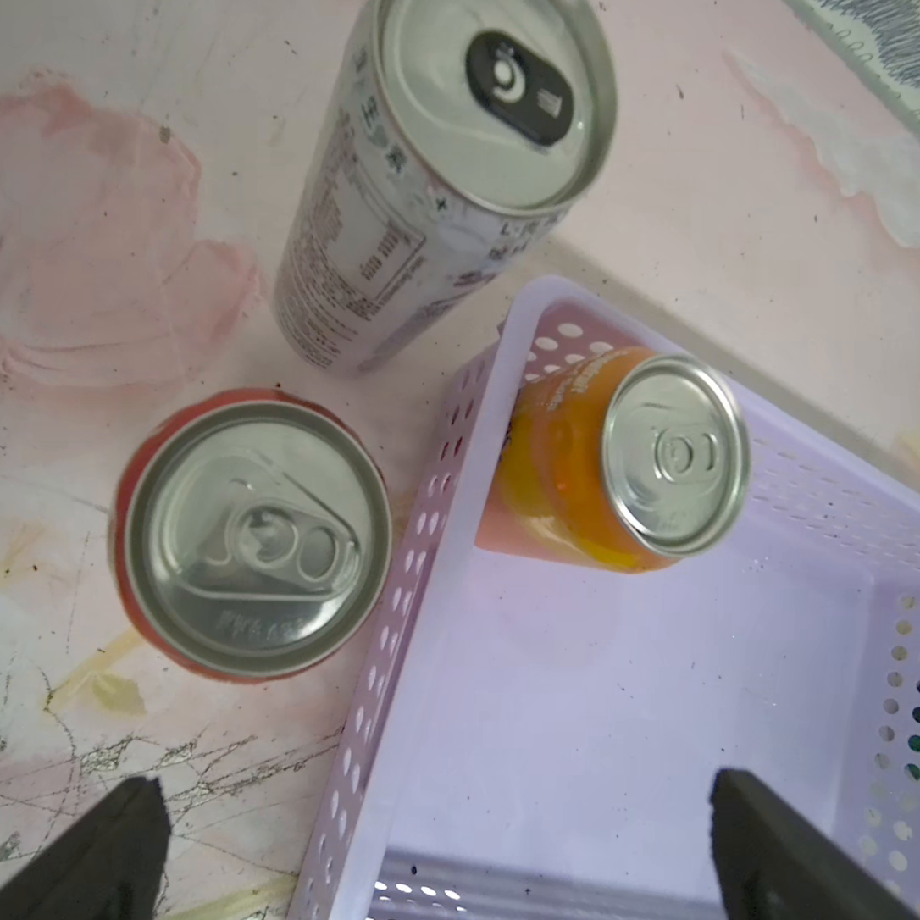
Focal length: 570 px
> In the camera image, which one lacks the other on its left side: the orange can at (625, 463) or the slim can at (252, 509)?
the slim can
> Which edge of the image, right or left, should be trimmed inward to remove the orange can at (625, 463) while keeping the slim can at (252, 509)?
right
